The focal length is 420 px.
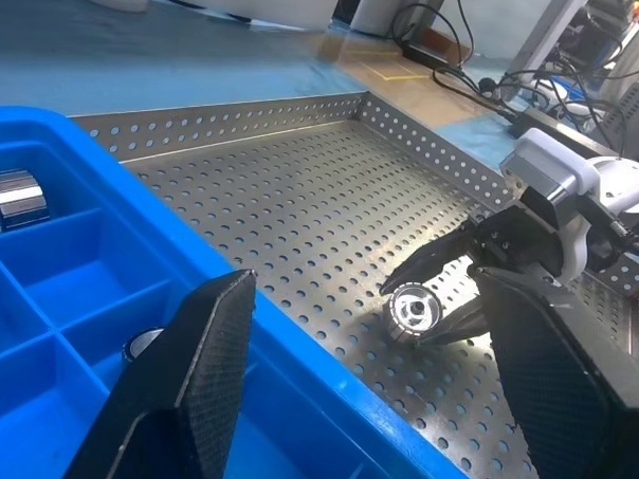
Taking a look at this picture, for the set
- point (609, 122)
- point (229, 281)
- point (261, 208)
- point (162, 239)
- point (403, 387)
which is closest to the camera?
point (229, 281)

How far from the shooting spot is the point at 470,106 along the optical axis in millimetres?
851

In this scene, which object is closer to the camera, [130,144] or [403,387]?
[403,387]

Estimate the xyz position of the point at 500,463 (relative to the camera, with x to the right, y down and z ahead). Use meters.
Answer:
(0.096, 0.119, 0.215)

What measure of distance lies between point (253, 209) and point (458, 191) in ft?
0.917

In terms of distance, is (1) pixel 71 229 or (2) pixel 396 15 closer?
(1) pixel 71 229

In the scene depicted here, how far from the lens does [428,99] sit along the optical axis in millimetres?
774

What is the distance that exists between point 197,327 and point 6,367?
111mm

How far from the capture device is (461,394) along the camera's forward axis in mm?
244

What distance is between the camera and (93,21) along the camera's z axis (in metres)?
0.472

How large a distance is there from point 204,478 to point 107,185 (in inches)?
6.42

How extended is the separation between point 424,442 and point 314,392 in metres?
0.043

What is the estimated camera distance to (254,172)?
360mm

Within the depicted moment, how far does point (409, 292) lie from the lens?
0.272 m

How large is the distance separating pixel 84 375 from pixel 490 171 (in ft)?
1.519

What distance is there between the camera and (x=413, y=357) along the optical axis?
0.255 meters

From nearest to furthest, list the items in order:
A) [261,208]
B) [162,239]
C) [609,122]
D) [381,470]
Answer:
[381,470], [162,239], [261,208], [609,122]

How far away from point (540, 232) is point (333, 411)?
0.540 feet

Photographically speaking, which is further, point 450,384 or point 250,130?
point 250,130

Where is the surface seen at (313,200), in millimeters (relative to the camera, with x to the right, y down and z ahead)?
(-5, -33, 357)

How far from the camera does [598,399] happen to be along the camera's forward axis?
61 mm

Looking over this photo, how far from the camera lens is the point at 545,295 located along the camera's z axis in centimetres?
7.8

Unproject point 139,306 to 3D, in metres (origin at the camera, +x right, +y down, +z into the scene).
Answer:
(-0.076, 0.028, 0.175)
